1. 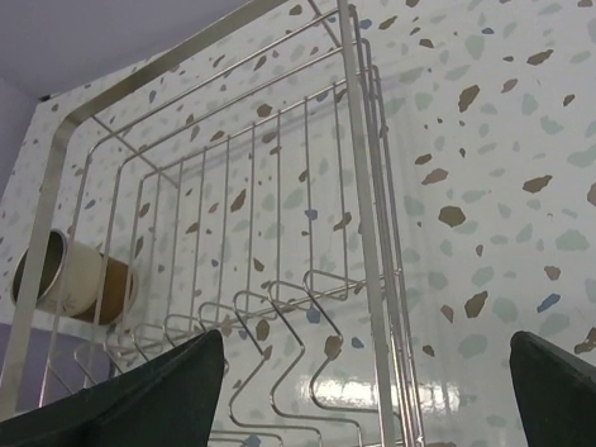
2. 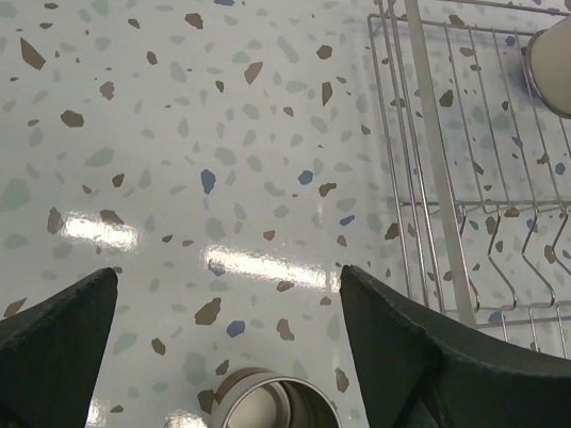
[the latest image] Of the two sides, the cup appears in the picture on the right.
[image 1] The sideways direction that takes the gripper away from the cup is right.
